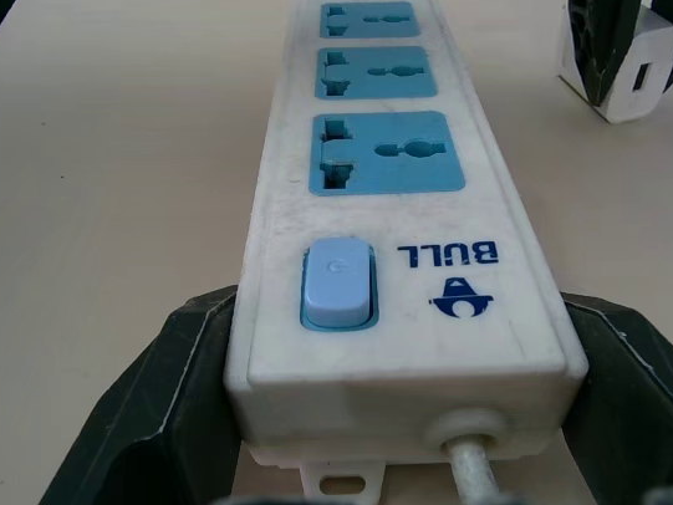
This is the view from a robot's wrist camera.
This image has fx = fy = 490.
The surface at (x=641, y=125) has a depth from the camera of 199 mm.
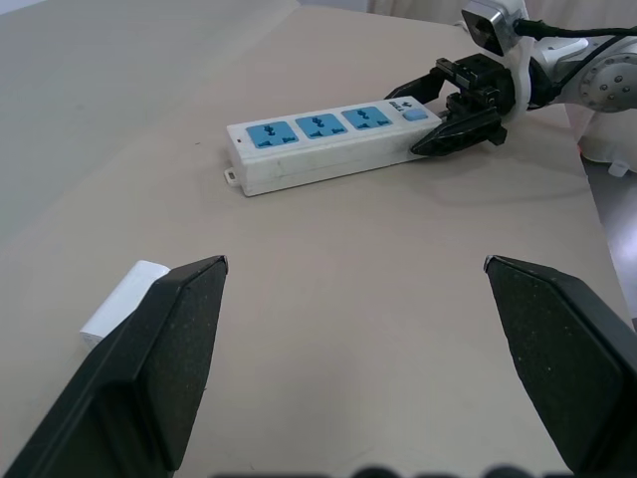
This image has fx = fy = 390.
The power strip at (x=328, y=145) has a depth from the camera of 295 mm.
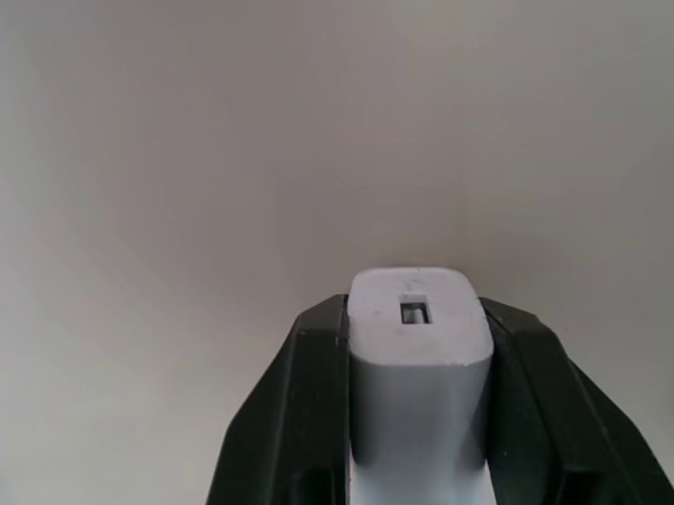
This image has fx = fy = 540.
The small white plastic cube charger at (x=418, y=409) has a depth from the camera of 75 mm.
